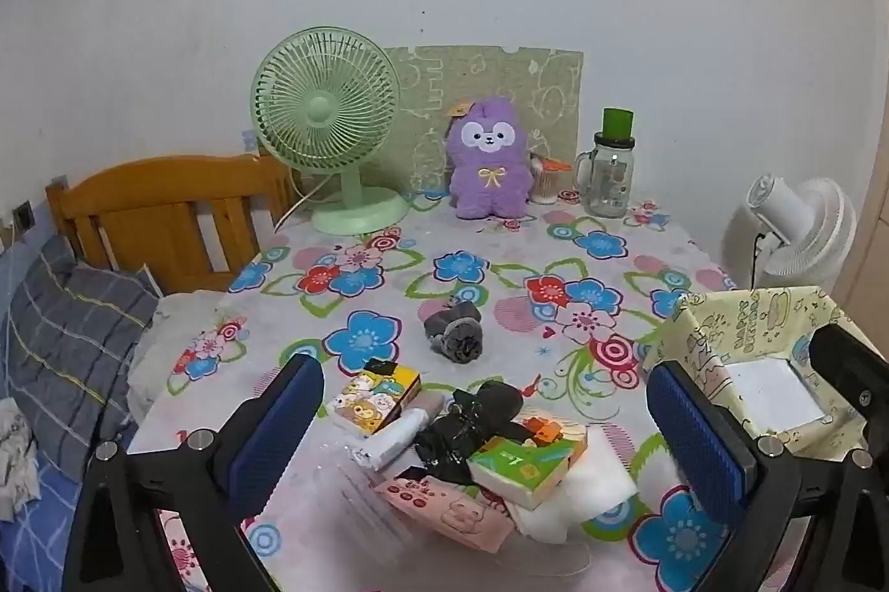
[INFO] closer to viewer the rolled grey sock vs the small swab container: the rolled grey sock
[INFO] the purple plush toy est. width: 133mm
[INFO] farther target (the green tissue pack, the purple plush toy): the purple plush toy
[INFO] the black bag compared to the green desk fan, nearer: the black bag
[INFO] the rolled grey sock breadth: 52mm
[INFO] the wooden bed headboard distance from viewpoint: 701mm
